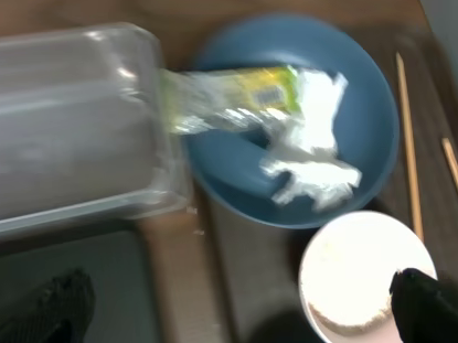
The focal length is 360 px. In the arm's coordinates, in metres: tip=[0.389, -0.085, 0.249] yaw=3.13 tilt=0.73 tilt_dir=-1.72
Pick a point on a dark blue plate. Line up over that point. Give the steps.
Dark blue plate: at (277, 39)
Where the gripper would land: (208, 264)
Offset right in the image ≈ 0.060 m
Offset up in the image ≈ 0.216 m
Image right, in the arm's axes = (cos(yaw), sin(yaw)) = (cos(3.13), sin(3.13)) = (-1.000, 0.012)
Image up, in the arm's axes = (-sin(yaw), cos(yaw)) = (-0.012, -1.000)
Move = offset right · image right + offset up · image up = 0.060 · (-1.000, 0.012) + 0.216 · (-0.012, -1.000) = (-0.063, -0.215) m
New position = tip + move = (0.389, -0.085) + (-0.063, -0.215) = (0.326, -0.300) m
Distance to move = √((-0.063)² + (-0.215)²) = 0.224 m
Lined up already (within 0.02 m)? 0.224 ≥ 0.02, so no
